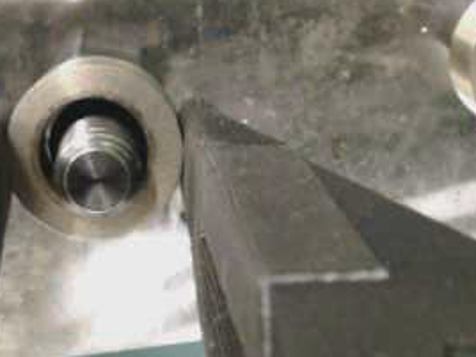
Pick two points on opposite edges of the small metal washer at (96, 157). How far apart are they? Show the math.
Physical size ≈ 2.6 cm
Edge pixels: (86, 58), (105, 234)
Apparent size = √((105 - 86)² + (234 - 58)²) = 177 px
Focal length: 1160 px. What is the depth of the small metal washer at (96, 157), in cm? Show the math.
Distance = focal length · physical size / apparent size = 1160 · 2.6 / 177 = 17.0 cm
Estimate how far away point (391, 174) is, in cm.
20.9
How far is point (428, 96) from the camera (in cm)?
20.6
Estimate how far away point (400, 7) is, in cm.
20.2
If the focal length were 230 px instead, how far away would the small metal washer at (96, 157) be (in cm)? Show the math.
Distance = focal length · physical size / apparent size = 230 · 2.6 / 177 = 3.4 cm
